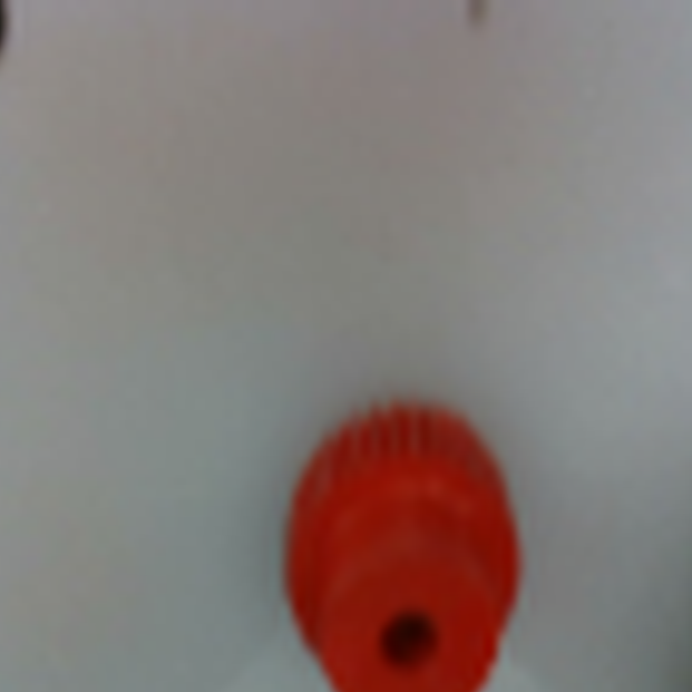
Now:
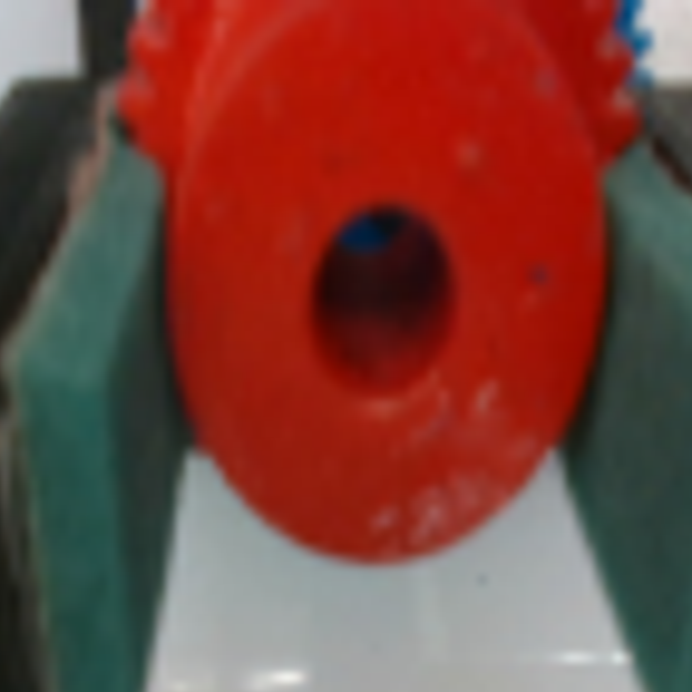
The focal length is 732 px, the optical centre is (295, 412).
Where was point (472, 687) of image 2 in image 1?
out of view
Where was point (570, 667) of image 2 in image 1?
out of view
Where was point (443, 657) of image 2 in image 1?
out of view
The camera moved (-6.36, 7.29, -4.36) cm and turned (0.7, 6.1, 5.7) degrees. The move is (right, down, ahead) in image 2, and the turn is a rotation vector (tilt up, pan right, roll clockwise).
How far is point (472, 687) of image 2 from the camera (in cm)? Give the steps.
In image 1: out of view, so can't triangulate
Estimated depth: about 35.8 cm
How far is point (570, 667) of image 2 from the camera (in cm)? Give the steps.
In image 1: out of view, so can't triangulate
Estimated depth: about 35.8 cm
